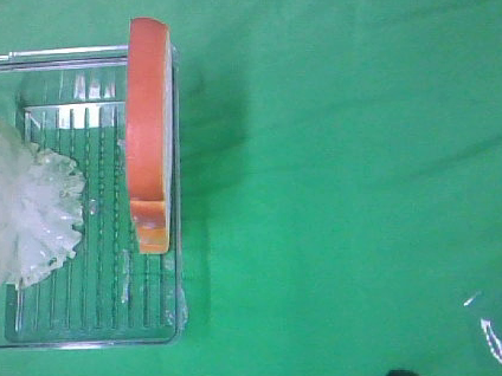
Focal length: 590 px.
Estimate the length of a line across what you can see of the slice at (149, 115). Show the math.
Actual size ≈ 14.3 cm
Edges: (149, 18), (149, 252)
Size in pixels = 252 - 18 = 234 px
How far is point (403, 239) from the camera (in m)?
0.385
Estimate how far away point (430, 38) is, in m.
0.411
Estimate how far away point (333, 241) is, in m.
0.389
